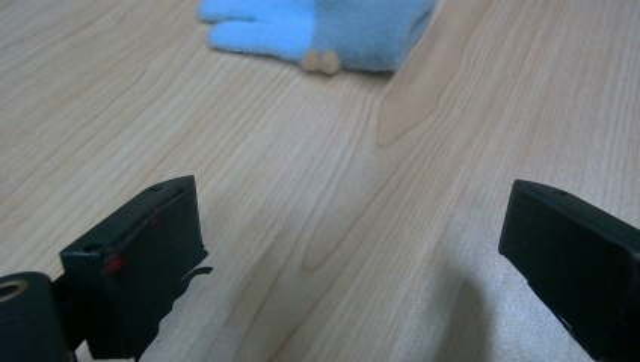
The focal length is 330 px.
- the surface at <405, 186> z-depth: 125 mm
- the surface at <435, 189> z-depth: 124 mm
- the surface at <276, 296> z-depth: 108 mm
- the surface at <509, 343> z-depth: 96 mm
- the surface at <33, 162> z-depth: 145 mm
